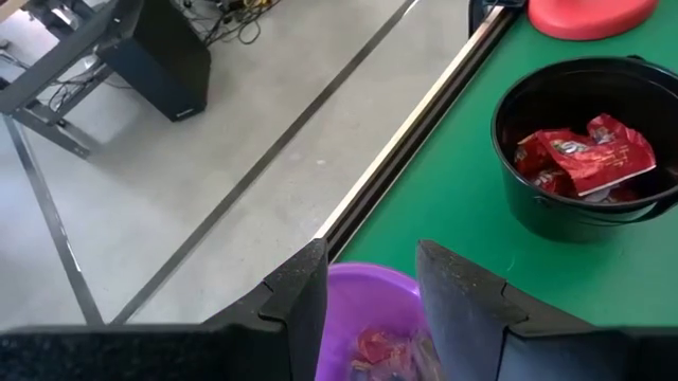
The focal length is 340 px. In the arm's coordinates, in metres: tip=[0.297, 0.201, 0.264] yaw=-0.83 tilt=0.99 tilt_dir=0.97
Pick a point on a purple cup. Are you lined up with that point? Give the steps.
Purple cup: pixel (373, 292)
Where the gripper would land if lowered straight down: (449, 367)
Error right in the picture ≈ -0.042 m
Error up in the picture ≈ 0.043 m
Picture right, in the arm's axes = (cos(yaw), sin(yaw)) = (cos(-0.83), sin(-0.83)) = (0.675, -0.738)
Picture up, in the arm's axes = (-sin(yaw), cos(yaw)) = (0.738, 0.675)
Move = error right · picture right + error up · picture up = -0.042 · (0.675, -0.738) + 0.043 · (0.738, 0.675) = (0.003, 0.060) m
Goal = tip + move = (0.297, 0.201) + (0.003, 0.060) = (0.300, 0.261) m
Distance to move = √(0.003² + 0.060²) = 0.060 m
Lined up (within 0.02 m)? 0.060 ≥ 0.02, so no
